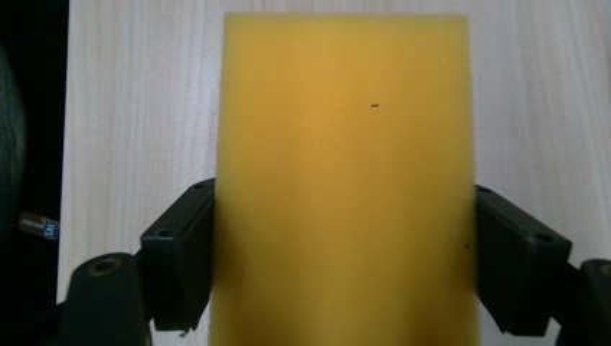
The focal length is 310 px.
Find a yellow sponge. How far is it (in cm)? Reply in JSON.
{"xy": [345, 258], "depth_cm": 8.0}
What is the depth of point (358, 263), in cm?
8.0
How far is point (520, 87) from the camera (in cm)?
12.4
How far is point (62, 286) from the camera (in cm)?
10.7
